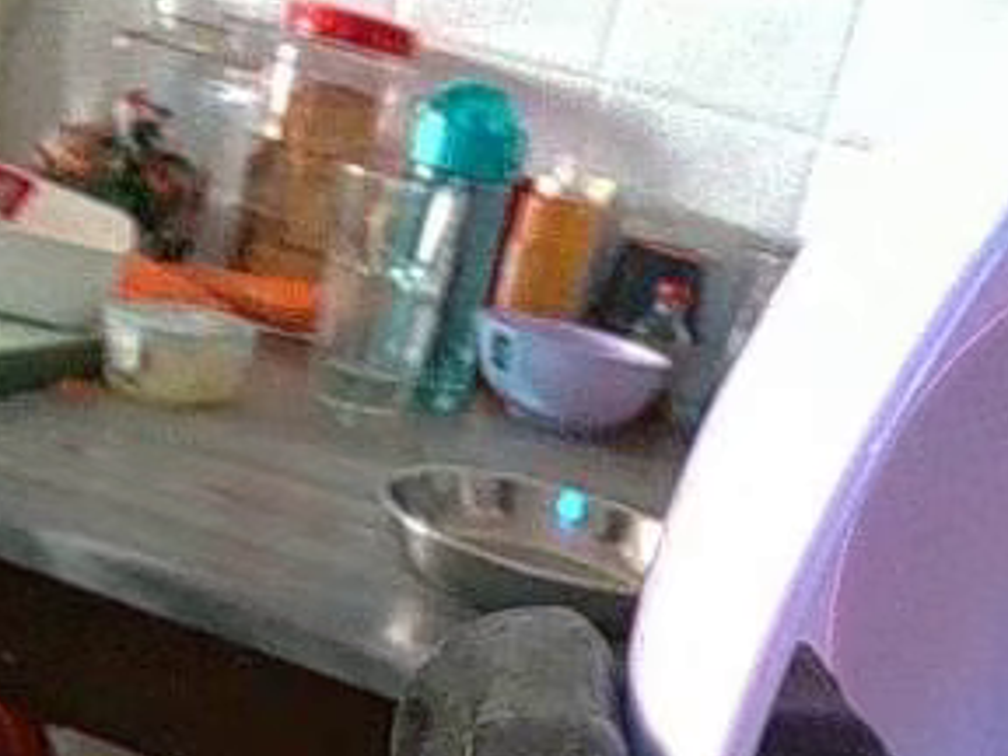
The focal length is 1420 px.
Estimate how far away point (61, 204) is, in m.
0.849
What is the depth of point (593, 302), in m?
1.129
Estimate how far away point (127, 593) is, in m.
0.545
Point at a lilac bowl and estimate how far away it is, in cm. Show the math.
Location: (572, 376)
Opposite edges: (480, 358), (658, 393)
Size in the image = √((658 - 480)² + (393 - 358)²) = 181 px
Actual size ≈ 12.8 cm
Distance = focal length · actual size / size in the image = 1420 · 12.8 / 181 = 100.4 cm
